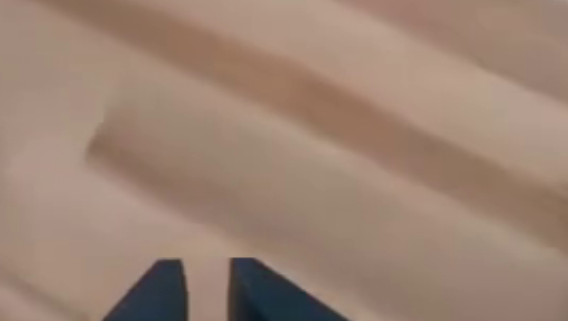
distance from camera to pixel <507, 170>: 23.3 cm.
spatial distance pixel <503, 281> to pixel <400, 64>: 7.5 cm.
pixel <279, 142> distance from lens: 22.7 cm.
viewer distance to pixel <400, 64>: 23.5 cm.
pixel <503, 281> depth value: 22.7 cm.
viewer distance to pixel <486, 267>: 22.7 cm.
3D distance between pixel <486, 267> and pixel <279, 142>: 7.4 cm.
